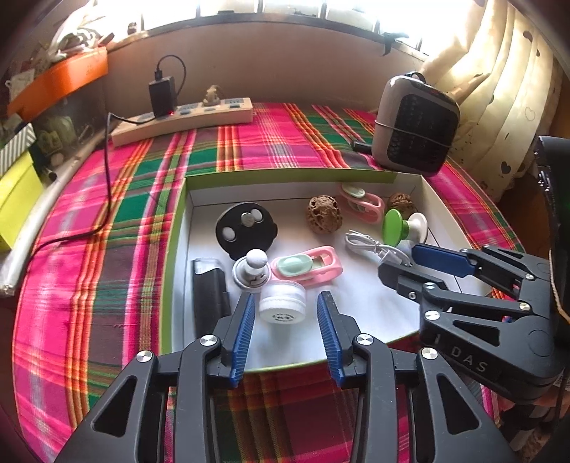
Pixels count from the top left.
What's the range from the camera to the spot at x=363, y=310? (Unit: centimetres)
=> The depth is 14.3 centimetres.
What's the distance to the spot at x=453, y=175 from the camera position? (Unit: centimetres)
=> Its depth is about 31.0 centimetres.
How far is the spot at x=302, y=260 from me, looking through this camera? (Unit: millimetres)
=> 137 millimetres or so.
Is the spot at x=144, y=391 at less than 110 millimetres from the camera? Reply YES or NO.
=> YES
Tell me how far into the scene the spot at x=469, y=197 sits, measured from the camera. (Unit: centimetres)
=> Close to 26.9 centimetres.
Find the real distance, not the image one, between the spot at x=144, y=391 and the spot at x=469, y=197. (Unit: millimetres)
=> Straight line: 439 millimetres.
